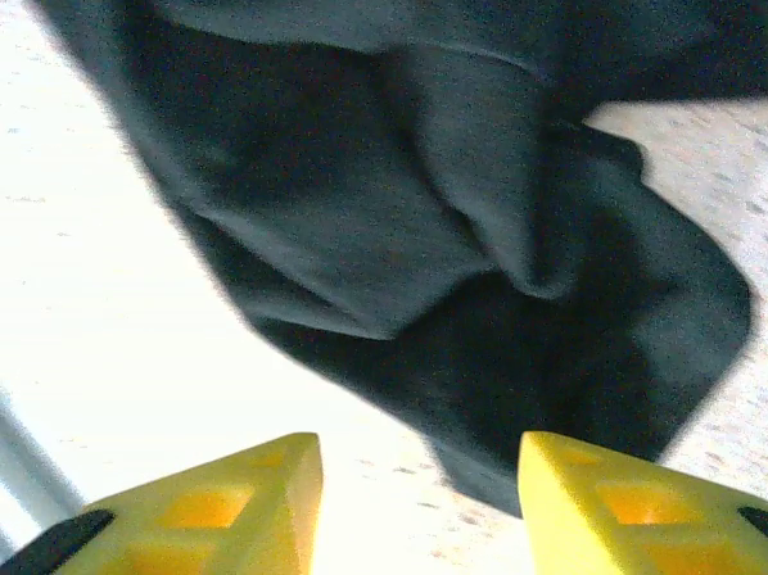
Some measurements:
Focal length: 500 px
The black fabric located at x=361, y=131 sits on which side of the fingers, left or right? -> left
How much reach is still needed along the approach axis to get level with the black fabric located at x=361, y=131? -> 6.1 cm
